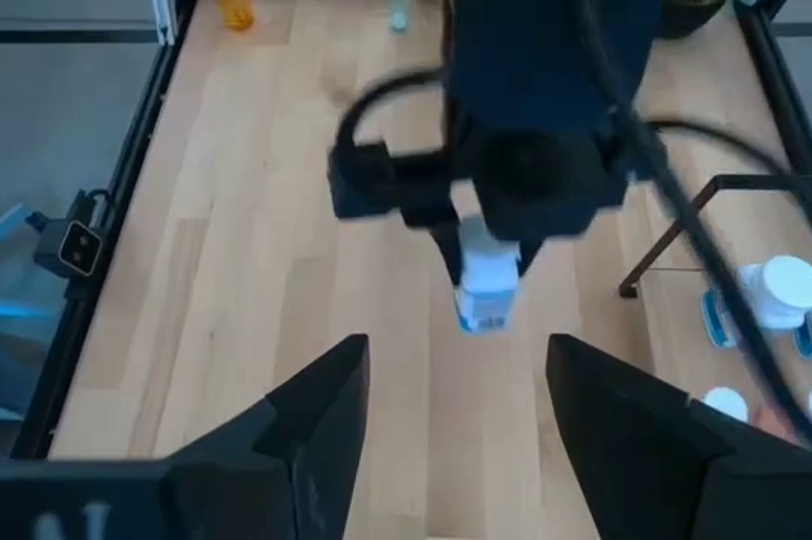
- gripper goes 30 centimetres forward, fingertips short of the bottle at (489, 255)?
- No.
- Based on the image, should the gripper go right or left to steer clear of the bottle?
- Left.
